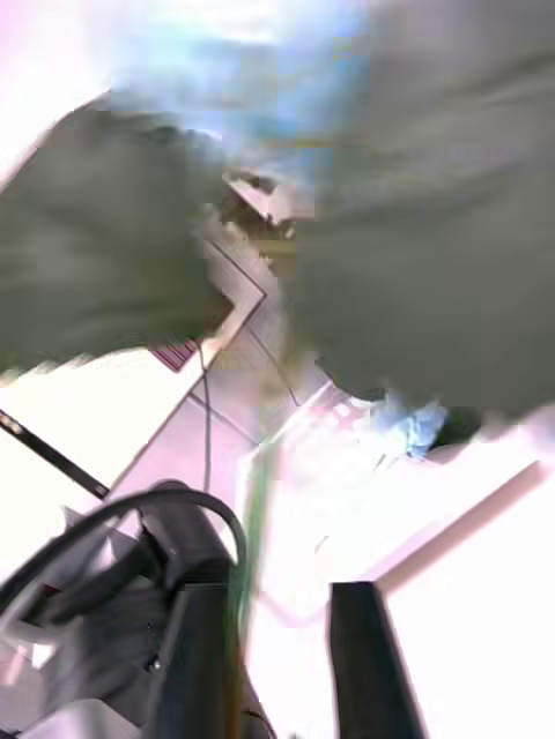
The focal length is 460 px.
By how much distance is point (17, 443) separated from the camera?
5.457ft

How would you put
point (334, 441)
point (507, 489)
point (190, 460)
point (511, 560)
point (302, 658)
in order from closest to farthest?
1. point (511, 560)
2. point (507, 489)
3. point (302, 658)
4. point (334, 441)
5. point (190, 460)

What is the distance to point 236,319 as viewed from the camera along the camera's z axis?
6.619ft

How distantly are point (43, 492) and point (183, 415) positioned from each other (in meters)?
0.631

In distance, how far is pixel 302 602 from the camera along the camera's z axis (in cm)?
54.3

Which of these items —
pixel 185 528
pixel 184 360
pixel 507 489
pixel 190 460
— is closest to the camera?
pixel 185 528

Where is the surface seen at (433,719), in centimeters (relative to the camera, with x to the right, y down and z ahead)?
(13.5, 29.2, 37.6)

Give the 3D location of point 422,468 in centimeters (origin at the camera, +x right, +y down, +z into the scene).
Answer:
(19.0, 12.3, 57.2)

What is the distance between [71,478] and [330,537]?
49.26 inches

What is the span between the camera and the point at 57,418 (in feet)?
5.178

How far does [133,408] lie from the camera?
1.709 meters

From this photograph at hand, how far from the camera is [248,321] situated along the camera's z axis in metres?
2.110

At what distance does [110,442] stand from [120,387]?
8.14 inches

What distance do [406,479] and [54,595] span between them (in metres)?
0.458

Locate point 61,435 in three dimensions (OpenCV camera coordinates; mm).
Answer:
(-732, 226, 1578)

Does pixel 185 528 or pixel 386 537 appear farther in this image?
pixel 386 537

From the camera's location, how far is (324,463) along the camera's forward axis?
73.5 centimetres

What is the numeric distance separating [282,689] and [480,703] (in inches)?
9.63

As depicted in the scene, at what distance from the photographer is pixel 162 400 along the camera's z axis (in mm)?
1765

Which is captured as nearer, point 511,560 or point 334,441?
point 511,560

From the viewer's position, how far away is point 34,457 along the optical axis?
1696 mm

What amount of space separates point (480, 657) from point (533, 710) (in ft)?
0.173

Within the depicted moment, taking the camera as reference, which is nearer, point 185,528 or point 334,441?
point 185,528
